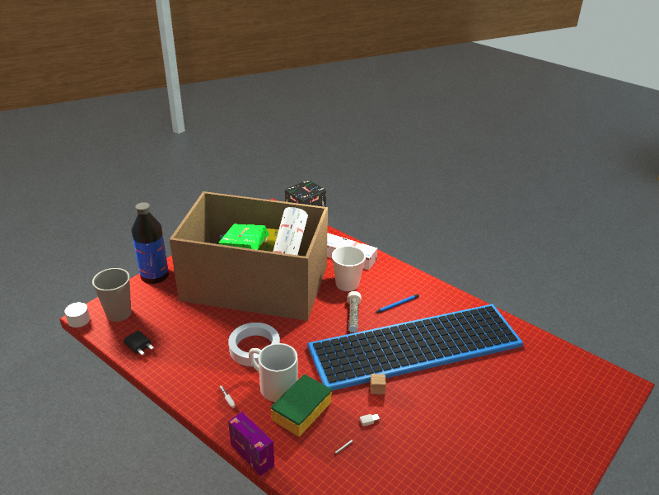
Comparing how far the can at column 291, row 231 and the box at column 251, row 443 are from the camera, the nearer is the box.
distance from the sponge at column 301, row 404 to the can at column 291, row 231 is roughly 0.38 m
In this photo, of the sponge at column 301, row 404 and the spot at pixel column 242, row 245, the more distant one is the spot at pixel column 242, row 245.
